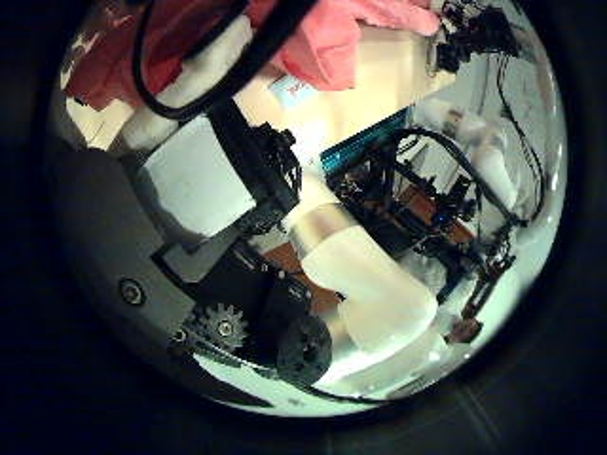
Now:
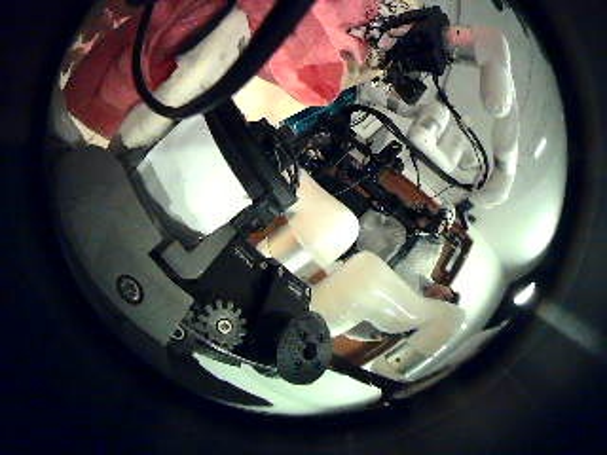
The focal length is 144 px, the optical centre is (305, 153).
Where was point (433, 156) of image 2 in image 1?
[496, 186]
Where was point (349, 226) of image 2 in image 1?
[427, 309]
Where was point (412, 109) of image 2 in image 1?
[474, 131]
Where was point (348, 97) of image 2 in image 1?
[396, 121]
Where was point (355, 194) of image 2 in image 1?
[395, 230]
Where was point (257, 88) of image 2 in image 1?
[295, 103]
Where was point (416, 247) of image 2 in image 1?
[455, 291]
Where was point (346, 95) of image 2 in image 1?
[395, 118]
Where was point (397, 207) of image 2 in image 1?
[442, 248]
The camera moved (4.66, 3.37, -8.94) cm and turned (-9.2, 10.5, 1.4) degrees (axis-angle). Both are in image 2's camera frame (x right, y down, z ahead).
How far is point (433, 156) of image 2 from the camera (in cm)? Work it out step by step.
Match in image 1: (496, 186)
Lens distortion: too large to triangulate
Depth by eye: about 31.5 cm
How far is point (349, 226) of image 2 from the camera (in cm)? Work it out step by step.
Match in image 1: (427, 309)
Lens distortion: too large to triangulate
Depth by eye: about 19.0 cm
